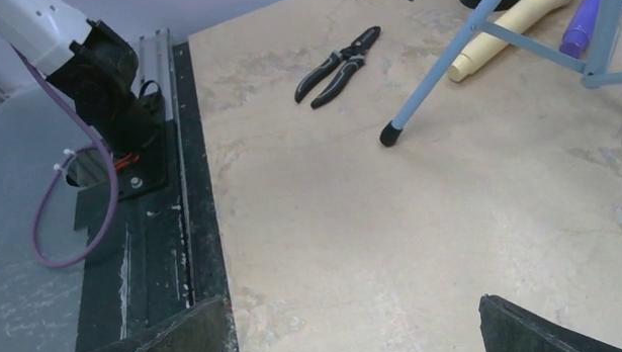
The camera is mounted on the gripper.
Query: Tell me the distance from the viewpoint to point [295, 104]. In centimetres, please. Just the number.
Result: 58.8
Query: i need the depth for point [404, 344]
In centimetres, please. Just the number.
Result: 34.3
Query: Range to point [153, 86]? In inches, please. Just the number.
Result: 27.8
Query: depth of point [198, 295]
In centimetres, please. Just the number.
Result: 43.9
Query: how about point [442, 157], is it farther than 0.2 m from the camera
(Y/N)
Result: Y
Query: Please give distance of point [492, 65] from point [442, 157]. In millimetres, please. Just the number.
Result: 164
